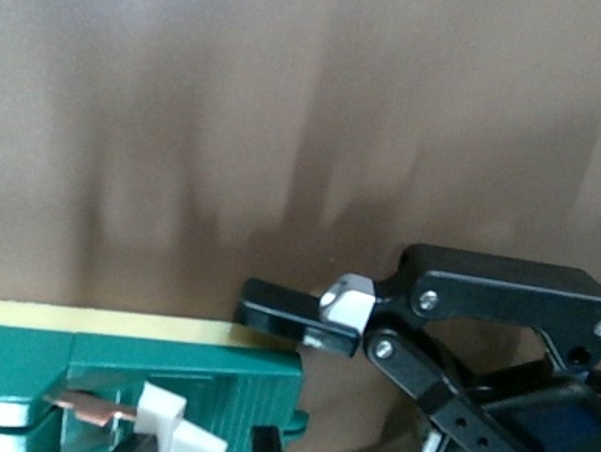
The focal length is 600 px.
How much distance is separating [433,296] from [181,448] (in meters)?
0.08

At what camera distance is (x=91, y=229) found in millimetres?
175

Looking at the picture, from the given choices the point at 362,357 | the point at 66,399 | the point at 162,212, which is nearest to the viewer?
the point at 66,399

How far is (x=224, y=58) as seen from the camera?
16.8 cm

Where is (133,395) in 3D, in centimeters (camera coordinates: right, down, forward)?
(-4.6, 4.7, 16.2)

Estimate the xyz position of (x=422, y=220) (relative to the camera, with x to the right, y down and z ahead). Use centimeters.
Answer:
(4.0, -0.2, 20.1)

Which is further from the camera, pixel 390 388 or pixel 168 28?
pixel 390 388

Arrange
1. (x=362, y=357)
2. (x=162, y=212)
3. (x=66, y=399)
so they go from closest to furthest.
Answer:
1. (x=66, y=399)
2. (x=162, y=212)
3. (x=362, y=357)

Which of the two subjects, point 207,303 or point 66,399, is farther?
point 207,303

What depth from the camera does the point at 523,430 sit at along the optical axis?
0.18m

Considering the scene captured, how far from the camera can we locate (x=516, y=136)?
0.654 ft

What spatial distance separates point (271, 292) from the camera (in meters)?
0.18

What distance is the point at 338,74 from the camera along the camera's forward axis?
0.18 m

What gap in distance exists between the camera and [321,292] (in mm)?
201

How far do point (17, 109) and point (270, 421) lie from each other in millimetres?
114

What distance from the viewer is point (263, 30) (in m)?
0.17

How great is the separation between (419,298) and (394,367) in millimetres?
22

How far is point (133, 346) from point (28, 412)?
0.04 m

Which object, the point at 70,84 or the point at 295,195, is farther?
the point at 295,195

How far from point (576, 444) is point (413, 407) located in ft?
0.20

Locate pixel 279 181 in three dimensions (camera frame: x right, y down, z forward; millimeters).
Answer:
(-7, -13, 184)

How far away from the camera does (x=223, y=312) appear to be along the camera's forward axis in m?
0.20

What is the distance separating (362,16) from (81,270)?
0.363 feet
